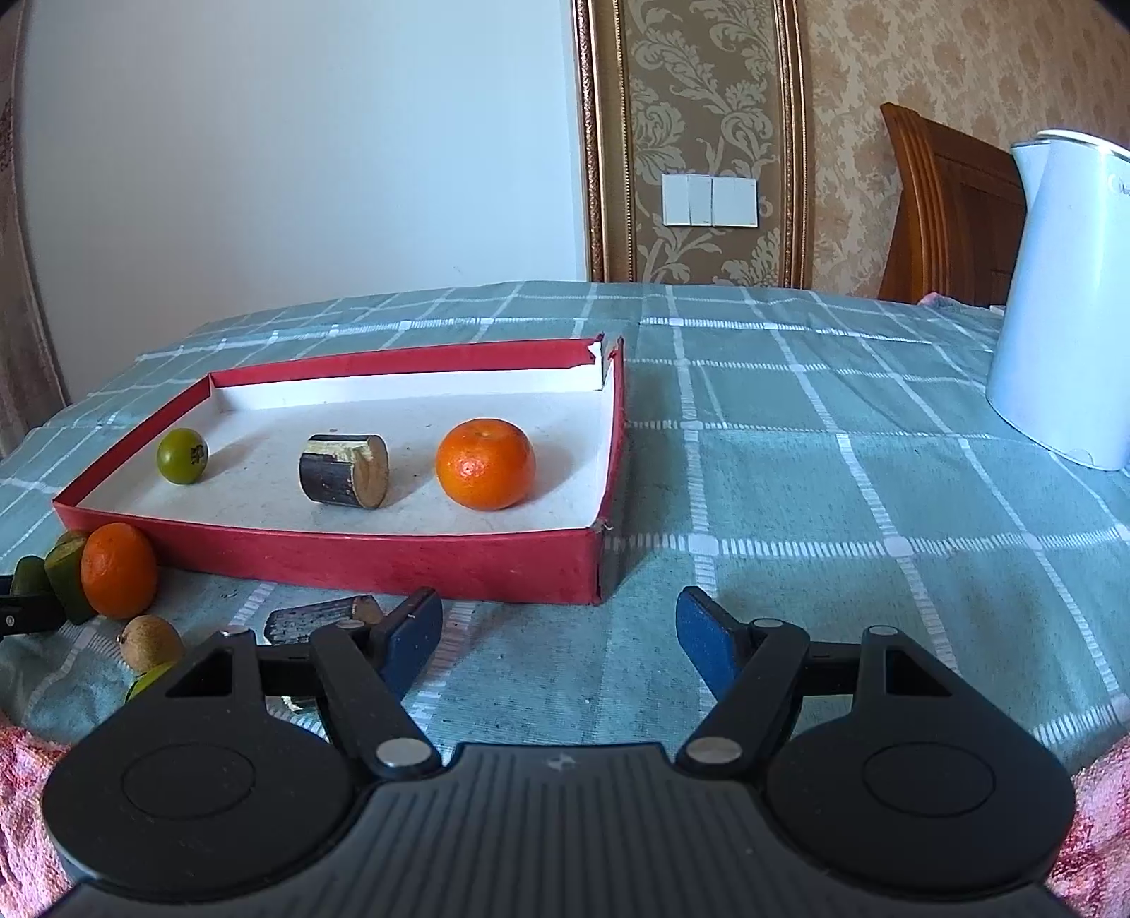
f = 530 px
**whats closer to the camera the orange seen at x=484, y=460 or the green tomato seen at x=182, y=454
Answer in a sentence.**
Of the two, the orange seen at x=484, y=460 and the green tomato seen at x=182, y=454, the one nearest the camera is the orange.

**What's the minimum gripper opening that fits around the orange seen at x=484, y=460? Answer in a sentence.**
The real width of the orange seen at x=484, y=460 is roughly 4.4 centimetres.

**Tell me how far it is between the orange seen at x=484, y=460 and the green tomato seen at x=182, y=454. Answer in a sentence.**
Between the orange seen at x=484, y=460 and the green tomato seen at x=182, y=454, the distance is 19.4 centimetres.

